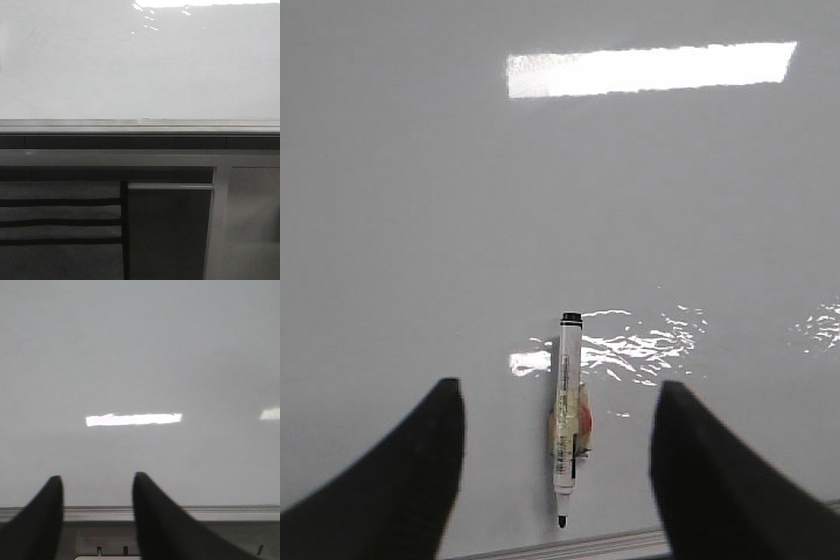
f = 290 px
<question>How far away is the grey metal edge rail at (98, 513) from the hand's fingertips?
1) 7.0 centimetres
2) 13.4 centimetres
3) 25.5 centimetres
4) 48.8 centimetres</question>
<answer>3) 25.5 centimetres</answer>
